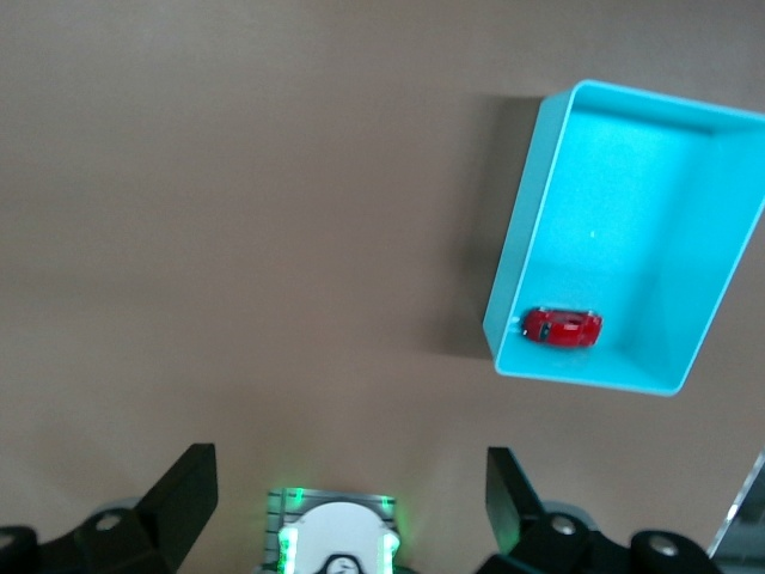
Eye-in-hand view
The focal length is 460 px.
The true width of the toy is 0.049 metres.
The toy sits 0.574 metres from the camera.
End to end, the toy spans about 0.097 metres.
